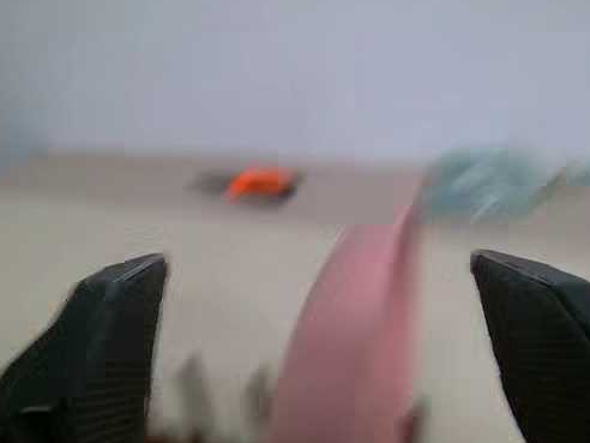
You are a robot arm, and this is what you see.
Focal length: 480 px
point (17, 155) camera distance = 87.5cm.
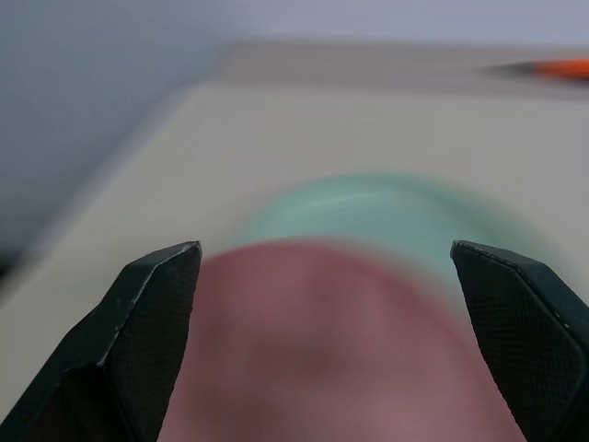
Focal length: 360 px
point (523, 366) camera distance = 7.1cm.
